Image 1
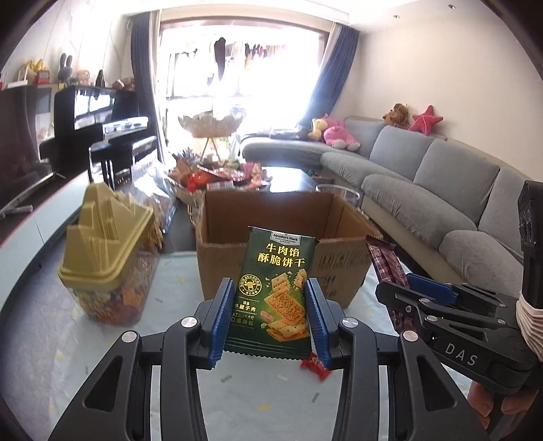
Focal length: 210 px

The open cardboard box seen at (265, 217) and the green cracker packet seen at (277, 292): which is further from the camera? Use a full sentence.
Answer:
Between the green cracker packet seen at (277, 292) and the open cardboard box seen at (265, 217), the one that lies farther from the camera is the open cardboard box.
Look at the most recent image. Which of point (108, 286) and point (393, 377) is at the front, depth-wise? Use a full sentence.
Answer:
Comparing how far point (108, 286) and point (393, 377) are from the camera, the nearer is point (393, 377).
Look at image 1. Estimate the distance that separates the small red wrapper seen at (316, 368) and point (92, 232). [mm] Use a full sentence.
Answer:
The real-world distance between the small red wrapper seen at (316, 368) and point (92, 232) is approximately 348 mm.
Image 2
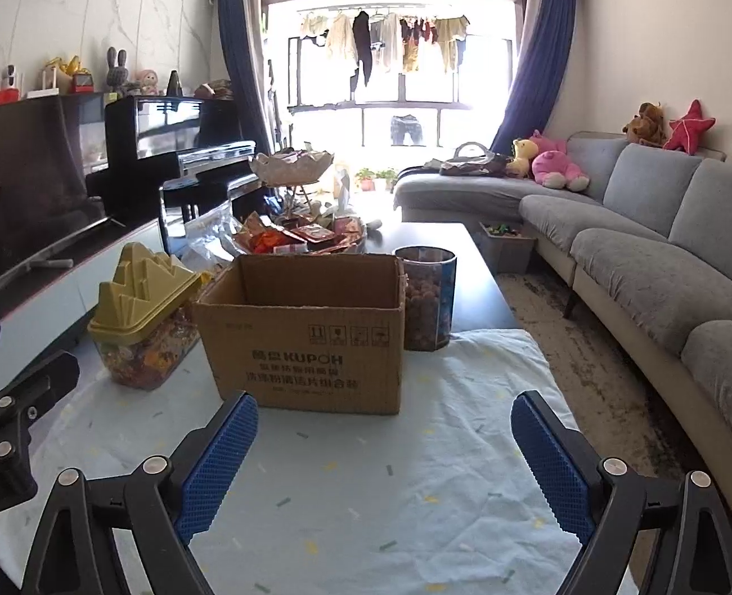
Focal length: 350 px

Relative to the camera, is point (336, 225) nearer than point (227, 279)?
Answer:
no
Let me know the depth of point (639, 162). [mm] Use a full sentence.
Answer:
From where the picture was taken, point (639, 162) is about 1396 mm away.
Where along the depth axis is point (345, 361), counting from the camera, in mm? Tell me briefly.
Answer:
The distance between the lens and point (345, 361) is 365 mm.
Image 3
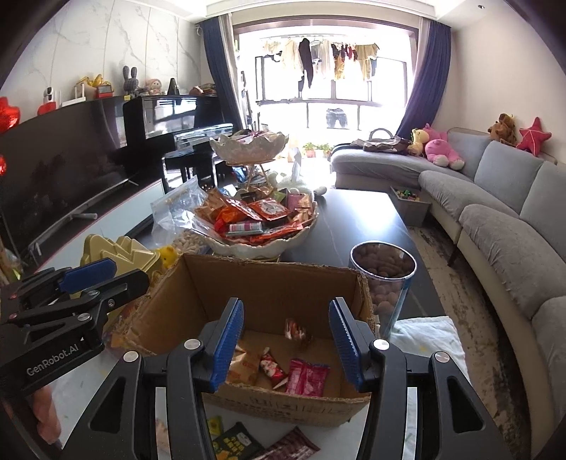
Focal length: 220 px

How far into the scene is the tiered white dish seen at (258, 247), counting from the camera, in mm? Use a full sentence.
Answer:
The tiered white dish seen at (258, 247) is at a depth of 372 mm.
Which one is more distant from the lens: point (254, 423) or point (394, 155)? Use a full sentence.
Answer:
In this photo, of point (254, 423) and point (394, 155), the more distant one is point (394, 155).
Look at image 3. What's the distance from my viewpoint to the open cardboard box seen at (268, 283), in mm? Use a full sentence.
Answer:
The distance between the camera and the open cardboard box seen at (268, 283) comes out to 266 mm.
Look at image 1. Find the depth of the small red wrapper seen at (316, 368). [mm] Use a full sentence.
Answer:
The distance between the camera and the small red wrapper seen at (316, 368) comes out to 226 mm.
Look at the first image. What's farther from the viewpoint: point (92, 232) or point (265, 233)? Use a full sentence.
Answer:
Comparing point (265, 233) and point (92, 232), the more distant object is point (92, 232).
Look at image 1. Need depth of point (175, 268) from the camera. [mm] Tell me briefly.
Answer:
The z-distance from the camera to point (175, 268) is 374 mm.
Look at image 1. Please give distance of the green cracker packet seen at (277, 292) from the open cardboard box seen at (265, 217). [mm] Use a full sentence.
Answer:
The green cracker packet seen at (277, 292) and the open cardboard box seen at (265, 217) are 254 mm apart.
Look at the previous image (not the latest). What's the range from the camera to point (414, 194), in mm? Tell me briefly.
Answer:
Looking through the camera, point (414, 194) is about 1978 mm away.
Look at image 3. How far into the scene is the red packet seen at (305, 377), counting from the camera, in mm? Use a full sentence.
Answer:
Seen from the camera, the red packet seen at (305, 377) lies at a depth of 249 mm.
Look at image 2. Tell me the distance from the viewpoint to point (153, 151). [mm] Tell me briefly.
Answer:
From the lens, point (153, 151) is about 1632 mm away.
